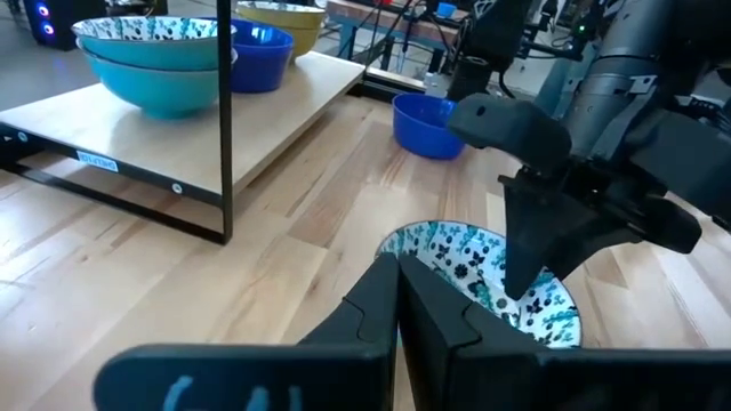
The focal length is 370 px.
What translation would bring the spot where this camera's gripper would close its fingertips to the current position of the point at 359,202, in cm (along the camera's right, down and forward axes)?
(-1.9, -2.5, 25.4)

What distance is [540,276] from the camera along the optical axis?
246 millimetres

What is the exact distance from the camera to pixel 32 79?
2195 mm

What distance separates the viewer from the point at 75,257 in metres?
0.244

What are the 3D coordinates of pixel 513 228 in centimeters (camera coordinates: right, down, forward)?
(9.7, 1.3, 24.8)

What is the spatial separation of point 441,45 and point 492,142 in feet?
4.953

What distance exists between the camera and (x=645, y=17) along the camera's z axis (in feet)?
0.699

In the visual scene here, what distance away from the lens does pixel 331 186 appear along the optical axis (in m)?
0.376

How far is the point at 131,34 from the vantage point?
323 millimetres

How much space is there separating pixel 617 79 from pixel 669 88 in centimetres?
2.7

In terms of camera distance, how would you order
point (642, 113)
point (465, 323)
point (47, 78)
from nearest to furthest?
point (465, 323) → point (642, 113) → point (47, 78)

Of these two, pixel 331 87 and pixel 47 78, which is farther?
pixel 47 78

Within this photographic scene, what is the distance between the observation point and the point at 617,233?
23.2cm

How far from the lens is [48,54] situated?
2.525 metres

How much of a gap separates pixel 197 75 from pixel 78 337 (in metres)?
0.198

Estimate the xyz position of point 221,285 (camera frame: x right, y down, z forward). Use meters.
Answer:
(-0.100, 0.052, 0.250)

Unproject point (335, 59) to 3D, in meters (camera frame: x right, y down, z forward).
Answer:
(-0.053, -0.242, 0.599)

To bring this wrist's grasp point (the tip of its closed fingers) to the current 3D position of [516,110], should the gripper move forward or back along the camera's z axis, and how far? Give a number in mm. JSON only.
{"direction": "forward", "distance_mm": 74}

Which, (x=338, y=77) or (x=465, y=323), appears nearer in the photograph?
(x=465, y=323)

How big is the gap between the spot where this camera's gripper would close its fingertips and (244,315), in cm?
16.2

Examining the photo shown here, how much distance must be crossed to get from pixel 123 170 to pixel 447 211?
0.285 meters

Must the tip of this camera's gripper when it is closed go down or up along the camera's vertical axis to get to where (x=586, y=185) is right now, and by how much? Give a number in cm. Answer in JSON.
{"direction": "up", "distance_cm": 3.3}

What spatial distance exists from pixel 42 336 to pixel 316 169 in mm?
259

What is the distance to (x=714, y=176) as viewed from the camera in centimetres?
17.5

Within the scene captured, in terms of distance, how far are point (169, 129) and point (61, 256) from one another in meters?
0.128

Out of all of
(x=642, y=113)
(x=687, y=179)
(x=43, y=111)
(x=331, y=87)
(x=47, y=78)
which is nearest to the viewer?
(x=687, y=179)
